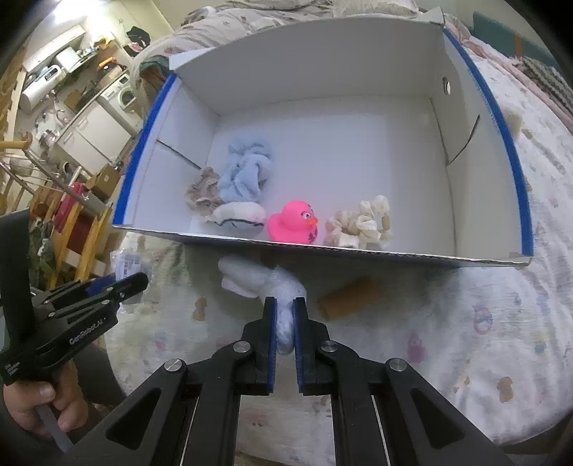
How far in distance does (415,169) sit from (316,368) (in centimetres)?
22.0

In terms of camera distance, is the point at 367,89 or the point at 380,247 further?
the point at 367,89

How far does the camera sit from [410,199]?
194 mm

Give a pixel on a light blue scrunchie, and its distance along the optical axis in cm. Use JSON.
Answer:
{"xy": [245, 172], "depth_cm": 21.7}

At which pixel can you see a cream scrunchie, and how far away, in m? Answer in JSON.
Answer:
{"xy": [362, 224], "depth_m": 0.179}

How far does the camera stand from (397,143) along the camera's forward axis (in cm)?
20.5

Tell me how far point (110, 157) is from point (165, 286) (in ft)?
8.670

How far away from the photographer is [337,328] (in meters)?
0.182

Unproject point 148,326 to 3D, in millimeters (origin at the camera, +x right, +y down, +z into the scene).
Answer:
(-182, 103, 238)

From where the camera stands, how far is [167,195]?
0.796 feet

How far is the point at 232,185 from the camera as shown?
22.9 cm

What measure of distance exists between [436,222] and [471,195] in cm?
5.1

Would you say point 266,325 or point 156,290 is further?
point 156,290

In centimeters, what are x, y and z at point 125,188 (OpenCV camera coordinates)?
(-17.1, -6.4, 18.4)

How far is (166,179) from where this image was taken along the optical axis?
237 millimetres

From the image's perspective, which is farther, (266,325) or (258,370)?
(266,325)

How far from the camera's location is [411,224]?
0.192 meters

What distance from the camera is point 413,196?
193 millimetres

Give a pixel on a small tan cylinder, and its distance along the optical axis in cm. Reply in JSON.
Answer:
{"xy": [349, 298], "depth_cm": 18.8}

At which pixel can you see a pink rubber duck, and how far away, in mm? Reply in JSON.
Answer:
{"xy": [294, 222], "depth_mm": 191}

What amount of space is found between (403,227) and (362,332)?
4.23 inches
